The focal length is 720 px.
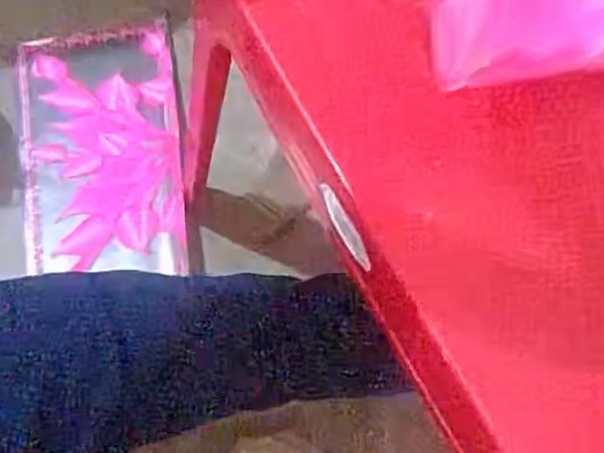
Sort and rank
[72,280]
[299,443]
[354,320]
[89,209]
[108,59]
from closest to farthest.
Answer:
1. [72,280]
2. [354,320]
3. [299,443]
4. [89,209]
5. [108,59]

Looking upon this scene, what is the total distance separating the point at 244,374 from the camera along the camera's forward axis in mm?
691

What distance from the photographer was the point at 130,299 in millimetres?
674

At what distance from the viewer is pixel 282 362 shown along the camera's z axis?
702mm

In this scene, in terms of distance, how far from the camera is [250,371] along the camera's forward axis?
0.69 meters

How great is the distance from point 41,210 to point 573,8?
2.646ft

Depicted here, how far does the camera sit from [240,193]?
3.454ft

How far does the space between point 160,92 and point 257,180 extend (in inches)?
9.46

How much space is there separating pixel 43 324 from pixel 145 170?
0.48 m

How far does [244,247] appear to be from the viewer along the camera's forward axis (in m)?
1.06

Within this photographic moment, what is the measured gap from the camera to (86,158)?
1.08 m

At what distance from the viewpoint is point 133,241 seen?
3.442 feet

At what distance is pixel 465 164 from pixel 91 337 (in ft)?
1.27

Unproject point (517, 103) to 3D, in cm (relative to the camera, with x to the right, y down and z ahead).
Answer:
(18.4, -10.6, 67.3)

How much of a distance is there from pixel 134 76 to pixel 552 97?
2.294ft

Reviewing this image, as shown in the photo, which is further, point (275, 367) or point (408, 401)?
point (408, 401)

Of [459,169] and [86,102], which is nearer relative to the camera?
[459,169]

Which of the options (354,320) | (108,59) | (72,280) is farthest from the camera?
(108,59)

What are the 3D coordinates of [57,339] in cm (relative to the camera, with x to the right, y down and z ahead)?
(-22.8, 10.6, 63.7)

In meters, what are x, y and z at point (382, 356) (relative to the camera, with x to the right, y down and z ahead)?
(0.078, 0.132, 0.735)

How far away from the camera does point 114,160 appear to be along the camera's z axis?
1084 millimetres

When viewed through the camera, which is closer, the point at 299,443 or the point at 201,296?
the point at 201,296

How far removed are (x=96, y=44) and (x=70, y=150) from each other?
213mm
